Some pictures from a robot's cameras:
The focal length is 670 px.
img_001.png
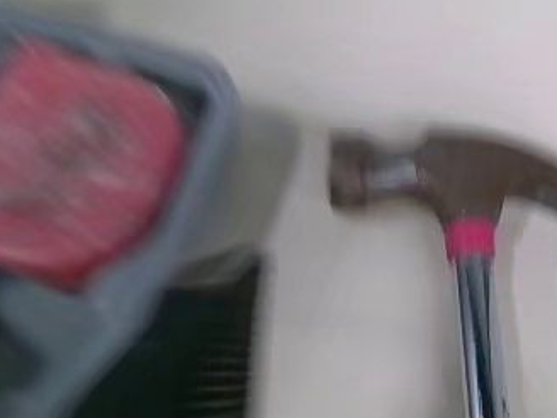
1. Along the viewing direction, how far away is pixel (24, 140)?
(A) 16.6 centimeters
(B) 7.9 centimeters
(A)
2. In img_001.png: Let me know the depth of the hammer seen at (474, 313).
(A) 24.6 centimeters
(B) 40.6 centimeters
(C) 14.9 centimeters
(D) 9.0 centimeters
(C)
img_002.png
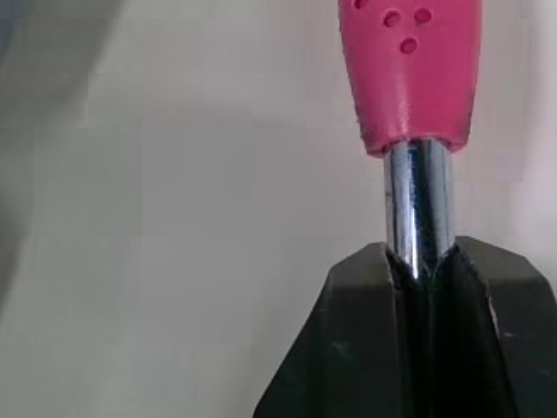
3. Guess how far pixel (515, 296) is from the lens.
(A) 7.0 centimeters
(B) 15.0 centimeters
(A)
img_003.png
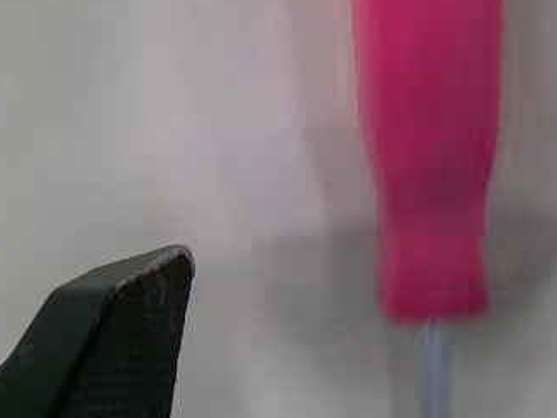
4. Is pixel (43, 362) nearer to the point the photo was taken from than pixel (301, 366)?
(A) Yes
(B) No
(A)
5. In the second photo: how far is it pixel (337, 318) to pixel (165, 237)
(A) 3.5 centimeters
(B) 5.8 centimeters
(B)
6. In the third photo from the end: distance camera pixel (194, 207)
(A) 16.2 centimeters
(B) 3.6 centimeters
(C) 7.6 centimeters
(A)
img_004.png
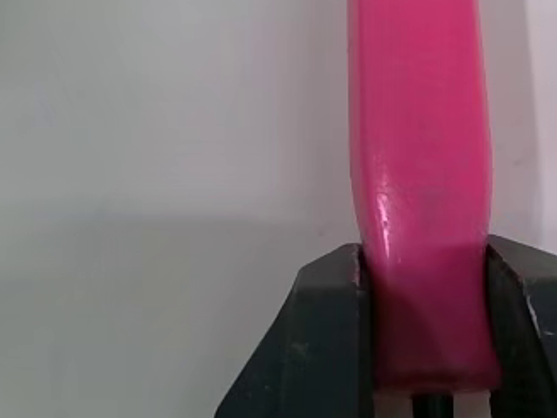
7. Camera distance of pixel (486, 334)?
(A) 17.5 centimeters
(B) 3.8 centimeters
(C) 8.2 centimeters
(C)
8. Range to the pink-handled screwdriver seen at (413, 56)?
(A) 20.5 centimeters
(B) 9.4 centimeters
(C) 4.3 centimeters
(B)
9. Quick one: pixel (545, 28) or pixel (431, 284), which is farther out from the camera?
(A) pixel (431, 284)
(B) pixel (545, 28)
(B)
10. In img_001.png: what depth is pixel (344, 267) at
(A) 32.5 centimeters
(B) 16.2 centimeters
(B)
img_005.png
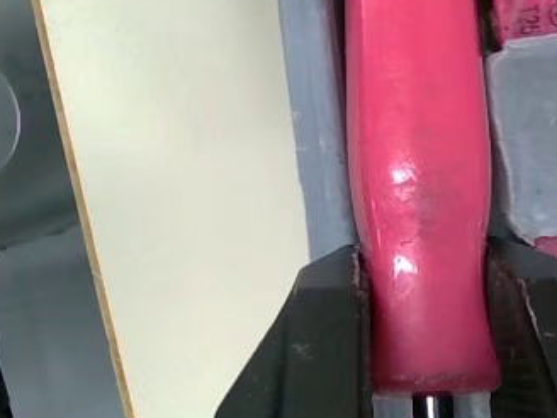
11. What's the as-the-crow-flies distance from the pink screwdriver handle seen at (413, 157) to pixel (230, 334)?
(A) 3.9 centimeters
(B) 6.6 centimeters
(B)
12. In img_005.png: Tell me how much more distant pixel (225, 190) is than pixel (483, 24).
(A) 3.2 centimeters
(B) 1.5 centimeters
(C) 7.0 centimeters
(A)
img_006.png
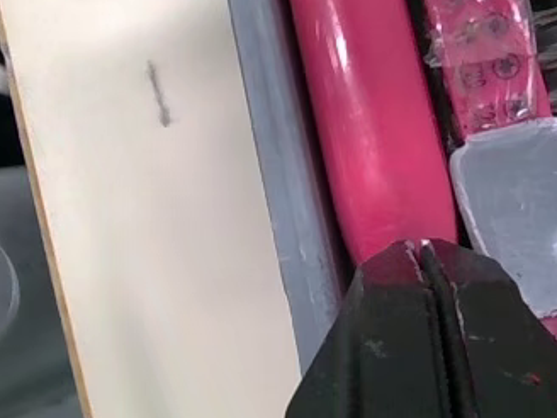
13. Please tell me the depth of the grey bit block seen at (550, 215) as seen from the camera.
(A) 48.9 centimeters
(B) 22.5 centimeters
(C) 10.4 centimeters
(C)
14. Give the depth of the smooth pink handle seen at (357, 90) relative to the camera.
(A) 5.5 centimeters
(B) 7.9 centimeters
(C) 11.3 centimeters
(C)
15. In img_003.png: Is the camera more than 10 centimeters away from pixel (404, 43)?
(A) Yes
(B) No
(B)
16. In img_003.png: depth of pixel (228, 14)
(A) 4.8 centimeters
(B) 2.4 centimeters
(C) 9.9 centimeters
(C)
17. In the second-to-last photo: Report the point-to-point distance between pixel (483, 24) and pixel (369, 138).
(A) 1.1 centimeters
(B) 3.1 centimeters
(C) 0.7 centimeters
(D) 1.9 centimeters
(B)
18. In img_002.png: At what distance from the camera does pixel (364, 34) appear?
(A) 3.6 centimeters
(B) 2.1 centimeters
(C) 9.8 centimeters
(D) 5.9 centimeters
(C)
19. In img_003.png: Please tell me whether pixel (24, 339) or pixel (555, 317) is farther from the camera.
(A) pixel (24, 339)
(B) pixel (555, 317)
(B)
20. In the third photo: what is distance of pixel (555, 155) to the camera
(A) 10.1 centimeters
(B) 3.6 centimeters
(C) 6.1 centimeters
(A)
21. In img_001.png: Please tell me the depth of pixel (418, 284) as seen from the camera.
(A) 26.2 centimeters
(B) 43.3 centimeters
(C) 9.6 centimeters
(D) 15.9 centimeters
(D)
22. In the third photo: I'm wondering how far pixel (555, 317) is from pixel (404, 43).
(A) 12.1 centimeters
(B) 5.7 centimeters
(B)
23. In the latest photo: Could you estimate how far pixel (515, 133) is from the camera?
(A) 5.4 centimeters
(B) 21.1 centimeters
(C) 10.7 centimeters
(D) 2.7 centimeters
(C)
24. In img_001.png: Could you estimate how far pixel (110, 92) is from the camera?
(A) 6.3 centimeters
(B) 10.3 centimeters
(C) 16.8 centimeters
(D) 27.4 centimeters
(C)
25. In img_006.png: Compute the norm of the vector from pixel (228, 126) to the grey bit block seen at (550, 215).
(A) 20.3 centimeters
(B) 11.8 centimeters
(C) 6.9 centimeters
(C)
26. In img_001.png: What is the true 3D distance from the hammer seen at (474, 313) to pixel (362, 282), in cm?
2.8 centimeters
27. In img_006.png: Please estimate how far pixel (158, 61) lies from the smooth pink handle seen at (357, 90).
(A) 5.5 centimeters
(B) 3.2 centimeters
(A)
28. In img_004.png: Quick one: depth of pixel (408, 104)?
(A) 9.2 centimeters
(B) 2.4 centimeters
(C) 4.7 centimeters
(A)
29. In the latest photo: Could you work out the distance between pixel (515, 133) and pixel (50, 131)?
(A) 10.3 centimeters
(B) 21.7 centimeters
(A)
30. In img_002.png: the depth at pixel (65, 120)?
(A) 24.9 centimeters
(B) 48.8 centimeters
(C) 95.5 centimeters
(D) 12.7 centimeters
(D)
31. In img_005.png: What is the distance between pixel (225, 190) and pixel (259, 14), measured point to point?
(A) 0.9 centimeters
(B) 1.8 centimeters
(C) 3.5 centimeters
(C)
